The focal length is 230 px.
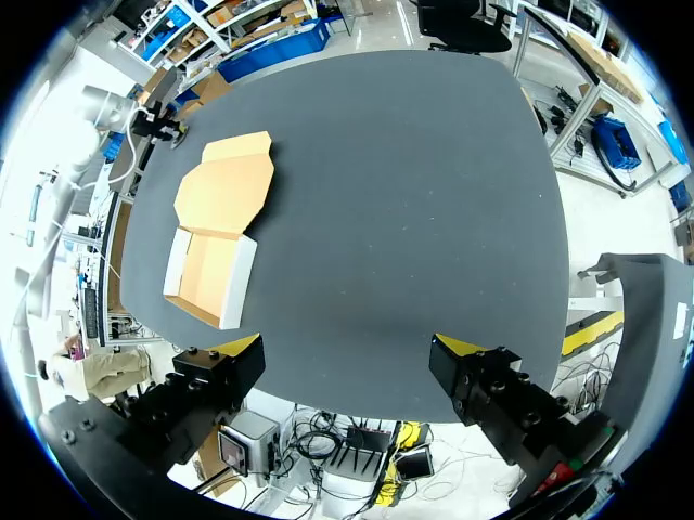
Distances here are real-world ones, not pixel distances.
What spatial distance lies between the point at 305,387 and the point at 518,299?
0.31 metres

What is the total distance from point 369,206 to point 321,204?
0.228ft

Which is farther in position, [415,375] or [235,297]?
[235,297]

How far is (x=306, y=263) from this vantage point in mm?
309

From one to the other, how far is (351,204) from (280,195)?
0.12 metres

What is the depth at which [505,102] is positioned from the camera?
261mm

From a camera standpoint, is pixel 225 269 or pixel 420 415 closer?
pixel 420 415

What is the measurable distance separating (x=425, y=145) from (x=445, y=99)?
121mm

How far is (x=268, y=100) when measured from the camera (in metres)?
0.41

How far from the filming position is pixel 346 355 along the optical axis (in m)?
0.28

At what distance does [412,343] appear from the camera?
0.842ft

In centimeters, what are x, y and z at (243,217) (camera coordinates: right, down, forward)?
(-15.6, -6.4, 30.7)

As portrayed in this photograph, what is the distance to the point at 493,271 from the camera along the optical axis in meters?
0.24

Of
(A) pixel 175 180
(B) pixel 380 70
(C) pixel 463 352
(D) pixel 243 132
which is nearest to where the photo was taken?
(C) pixel 463 352

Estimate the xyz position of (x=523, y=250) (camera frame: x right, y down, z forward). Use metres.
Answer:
(0.226, -0.013, 0.234)

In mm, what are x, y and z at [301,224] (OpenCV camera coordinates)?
(-68, -51, 321)

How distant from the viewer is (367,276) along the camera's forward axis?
0.933 ft

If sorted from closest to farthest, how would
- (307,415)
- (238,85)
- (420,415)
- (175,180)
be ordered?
(420,415) < (175,180) < (307,415) < (238,85)

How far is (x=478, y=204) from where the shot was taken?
0.850 feet

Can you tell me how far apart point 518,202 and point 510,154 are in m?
0.08

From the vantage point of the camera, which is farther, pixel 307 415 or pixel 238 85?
pixel 238 85

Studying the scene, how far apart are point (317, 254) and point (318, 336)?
111 mm

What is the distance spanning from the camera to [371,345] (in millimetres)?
269
